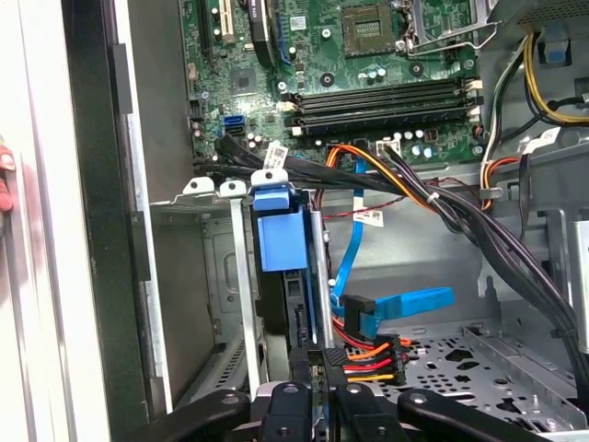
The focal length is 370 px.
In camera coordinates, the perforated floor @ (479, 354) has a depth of 0.273 meters.
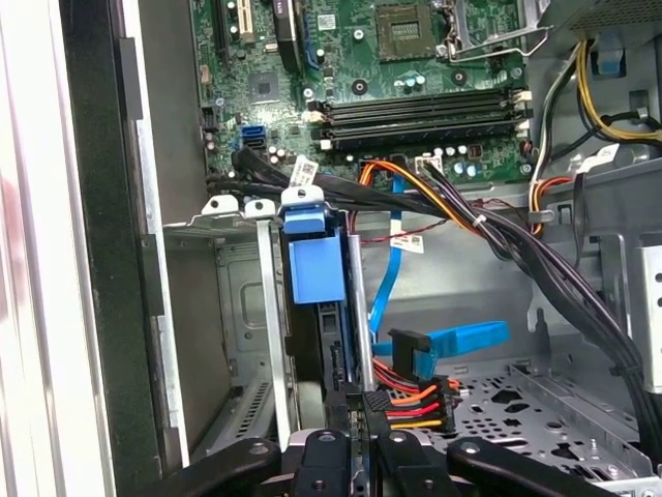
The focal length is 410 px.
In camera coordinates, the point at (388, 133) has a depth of 0.290 meters.
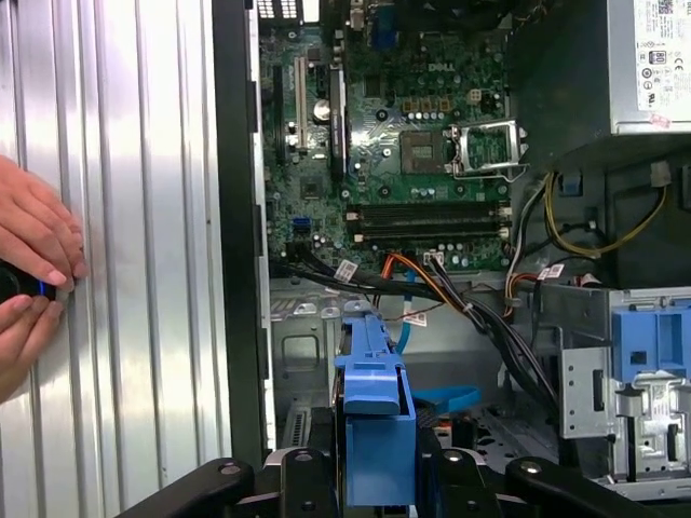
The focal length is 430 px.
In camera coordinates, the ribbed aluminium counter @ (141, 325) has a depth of 0.428 meters.
